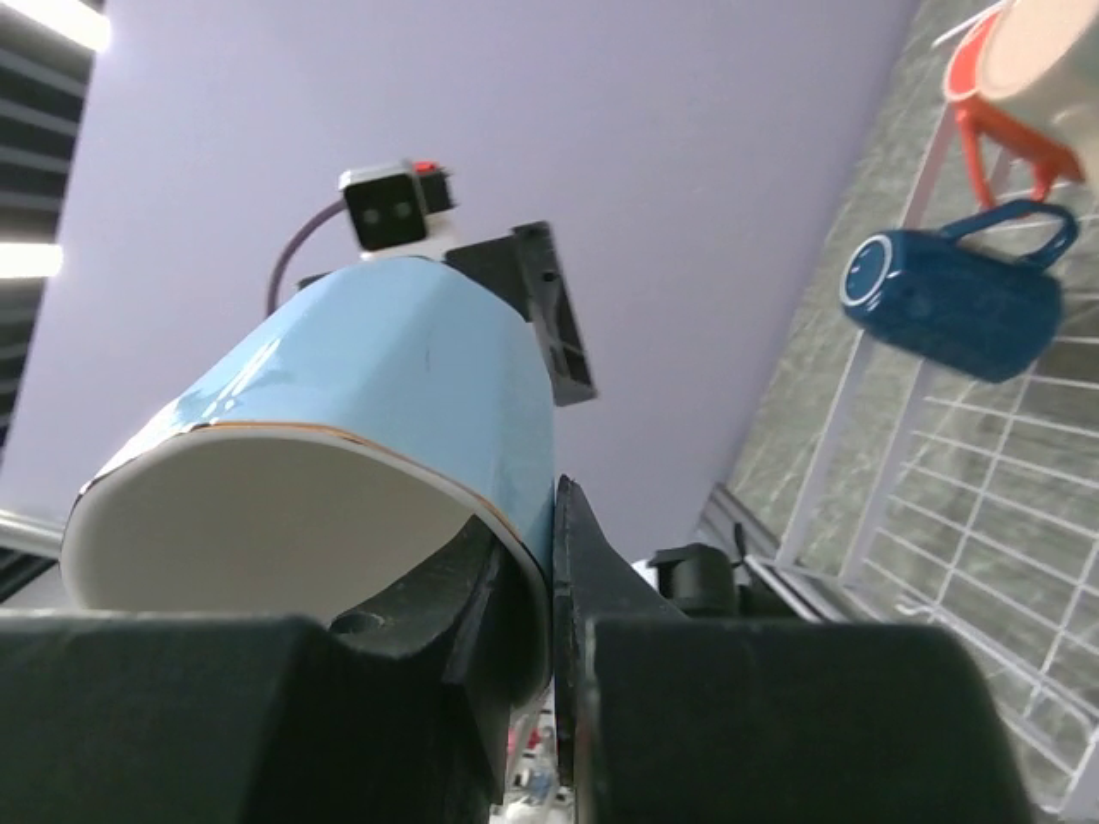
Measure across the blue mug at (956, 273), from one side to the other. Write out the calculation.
Actual size ≈ 9.0 cm
Edge pixels: (938, 363), (968, 218)
Apparent size = √((968 − 938)² + (363 − 218)²) = 148 px
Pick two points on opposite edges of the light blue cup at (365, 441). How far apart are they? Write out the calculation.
Actual size ≈ 7.0 cm
Edge pixels: (150, 423), (552, 457)
Apparent size = √((552 − 150)² + (457 − 423)²) = 403 px
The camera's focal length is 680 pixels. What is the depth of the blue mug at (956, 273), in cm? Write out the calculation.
Depth = focal length × actual size ÷ apparent size = 680 × 9.0 ÷ 148 = 41.4 cm
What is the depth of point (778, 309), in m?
0.86
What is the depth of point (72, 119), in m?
2.55
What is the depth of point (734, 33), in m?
0.79
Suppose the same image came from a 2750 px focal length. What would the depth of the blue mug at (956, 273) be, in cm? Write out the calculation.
Depth = focal length × actual size ÷ apparent size = 2750 × 9.0 ÷ 148 = 167.2 cm
